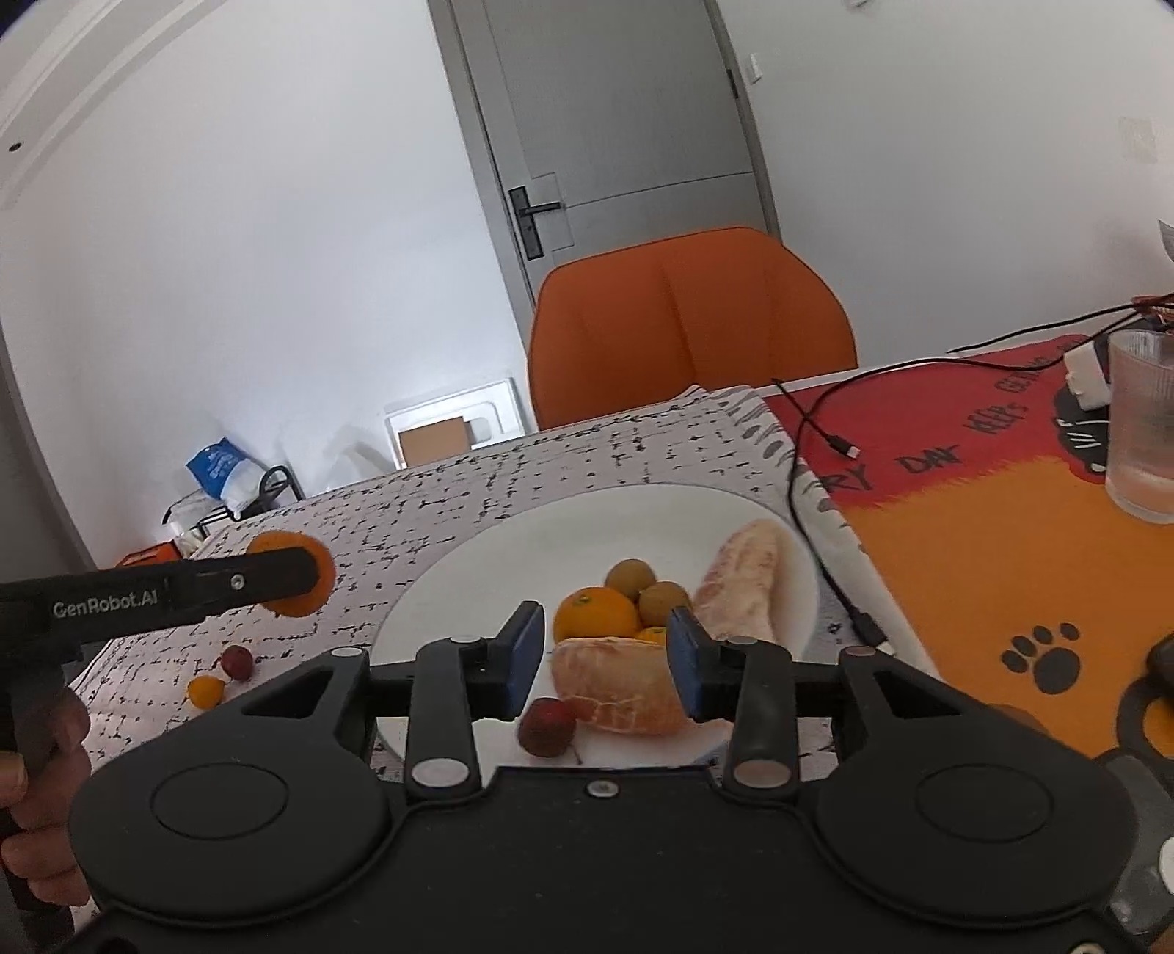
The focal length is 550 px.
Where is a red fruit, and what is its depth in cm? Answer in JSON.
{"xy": [234, 660], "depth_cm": 29.1}
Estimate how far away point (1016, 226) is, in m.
0.563
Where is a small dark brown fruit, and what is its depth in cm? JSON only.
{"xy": [548, 723], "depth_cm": 20.0}
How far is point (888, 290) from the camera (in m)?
1.038
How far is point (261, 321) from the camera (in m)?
1.631
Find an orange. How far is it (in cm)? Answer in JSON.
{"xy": [596, 610], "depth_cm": 23.3}
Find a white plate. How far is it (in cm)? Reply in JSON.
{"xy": [548, 551], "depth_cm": 31.4}
